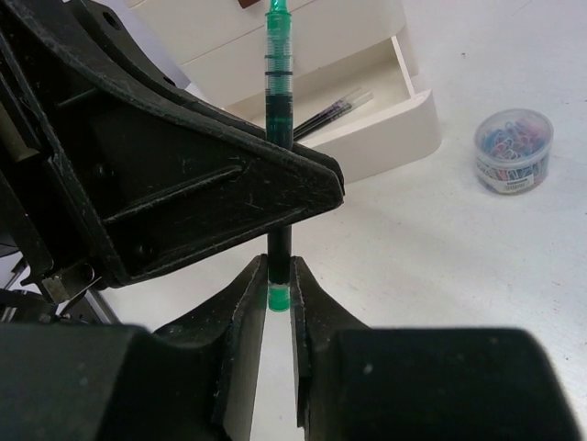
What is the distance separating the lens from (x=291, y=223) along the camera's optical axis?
4.92 inches

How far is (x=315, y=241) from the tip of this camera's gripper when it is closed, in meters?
0.26

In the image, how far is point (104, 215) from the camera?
11.5cm

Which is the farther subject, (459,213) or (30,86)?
(459,213)

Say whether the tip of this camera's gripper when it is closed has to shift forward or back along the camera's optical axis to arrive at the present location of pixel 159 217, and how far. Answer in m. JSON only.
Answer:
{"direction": "back", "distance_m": 0.023}

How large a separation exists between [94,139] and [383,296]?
290mm

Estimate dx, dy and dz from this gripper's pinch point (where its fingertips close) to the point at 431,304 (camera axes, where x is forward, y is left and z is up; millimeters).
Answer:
(171, -130, -54)

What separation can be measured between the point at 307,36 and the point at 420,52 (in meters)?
0.17

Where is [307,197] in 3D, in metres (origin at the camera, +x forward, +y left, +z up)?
(0.122, -0.005, 0.009)

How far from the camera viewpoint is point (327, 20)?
1.256 ft

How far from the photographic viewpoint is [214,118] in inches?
4.96

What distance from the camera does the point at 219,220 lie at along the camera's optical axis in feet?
0.41

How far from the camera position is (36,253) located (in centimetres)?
11.3

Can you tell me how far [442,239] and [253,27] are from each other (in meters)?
0.30

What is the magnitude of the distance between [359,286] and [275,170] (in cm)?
26.3

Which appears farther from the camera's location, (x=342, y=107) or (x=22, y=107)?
(x=342, y=107)

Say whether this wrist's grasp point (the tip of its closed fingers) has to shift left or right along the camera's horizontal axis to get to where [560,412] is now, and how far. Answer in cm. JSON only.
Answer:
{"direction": "right", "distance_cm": 2.9}

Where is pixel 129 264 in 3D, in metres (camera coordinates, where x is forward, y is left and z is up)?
(0.121, 0.056, -0.013)

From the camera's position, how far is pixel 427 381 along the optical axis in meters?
0.03

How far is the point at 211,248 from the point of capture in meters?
0.12

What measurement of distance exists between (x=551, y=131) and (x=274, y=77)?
10.86 inches

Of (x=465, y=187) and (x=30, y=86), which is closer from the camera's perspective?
(x=30, y=86)

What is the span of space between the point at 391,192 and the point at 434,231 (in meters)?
0.07

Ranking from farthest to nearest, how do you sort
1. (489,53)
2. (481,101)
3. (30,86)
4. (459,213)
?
(489,53) → (481,101) → (459,213) → (30,86)

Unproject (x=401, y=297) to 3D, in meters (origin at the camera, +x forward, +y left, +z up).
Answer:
(0.336, -0.101, -0.067)

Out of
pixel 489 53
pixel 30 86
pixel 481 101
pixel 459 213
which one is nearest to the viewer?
pixel 30 86

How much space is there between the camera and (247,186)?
0.400 ft
